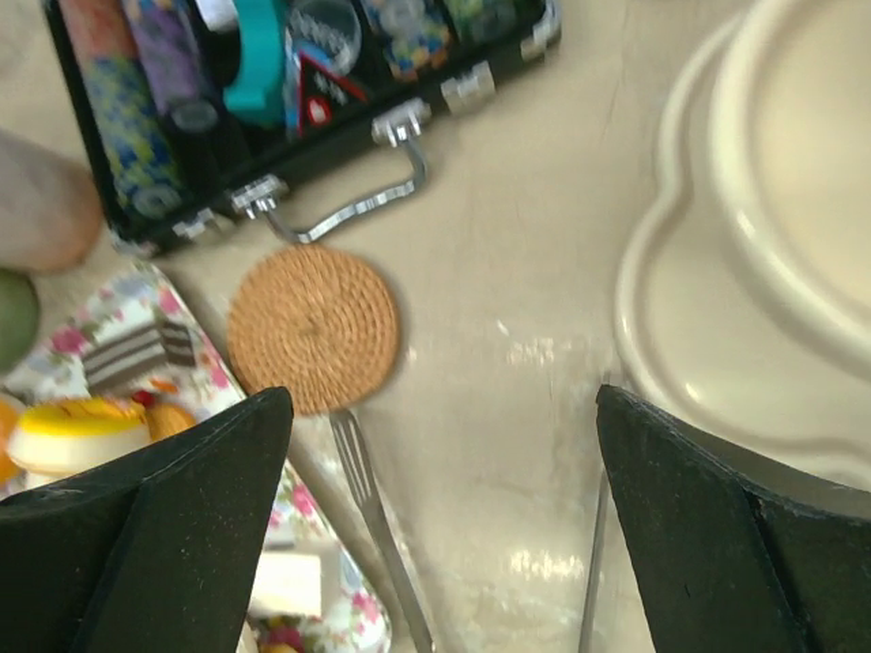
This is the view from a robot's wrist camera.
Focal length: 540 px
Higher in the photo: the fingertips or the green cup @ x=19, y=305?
The green cup @ x=19, y=305.
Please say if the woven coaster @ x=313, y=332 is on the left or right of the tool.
left
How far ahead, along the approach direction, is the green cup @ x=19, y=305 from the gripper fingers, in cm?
17.2
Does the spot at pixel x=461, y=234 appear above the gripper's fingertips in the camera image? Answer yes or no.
Yes.
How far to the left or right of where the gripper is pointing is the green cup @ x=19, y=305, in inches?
11.8 to the left
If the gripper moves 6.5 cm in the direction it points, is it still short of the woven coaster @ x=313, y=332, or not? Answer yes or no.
Yes.
